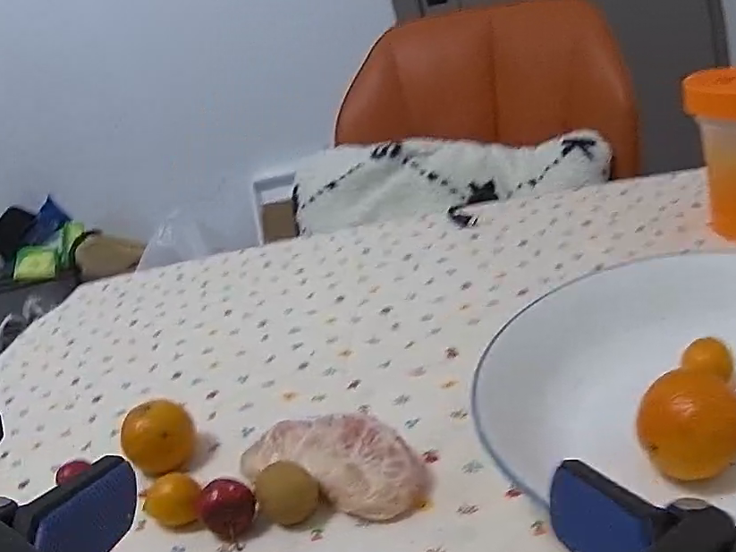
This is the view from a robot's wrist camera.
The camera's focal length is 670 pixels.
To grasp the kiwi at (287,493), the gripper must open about 2.7 cm.
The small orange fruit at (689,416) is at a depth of 20.8 cm.
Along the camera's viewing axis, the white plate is 28.8 cm out.
